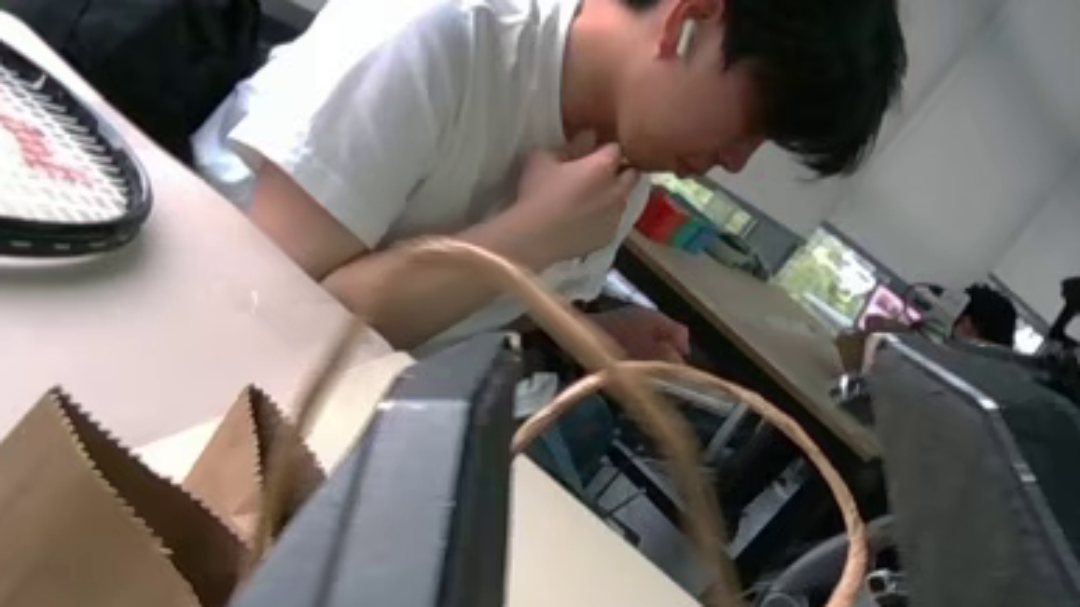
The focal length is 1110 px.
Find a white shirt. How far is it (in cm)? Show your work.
Position in the image: (404, 110)
Opposite edges: (323, 12), (505, 205)
Apparent size = √((505 − 323)² + (205 − 12)²) = 265 px
True size ≈ 21.9 cm
Distance from the camera = focal length × true size / apparent size = 1110 × 21.9 / 265 = 91.7 cm
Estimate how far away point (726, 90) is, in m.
0.876
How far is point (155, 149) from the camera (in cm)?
81.2
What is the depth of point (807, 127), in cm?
88.1
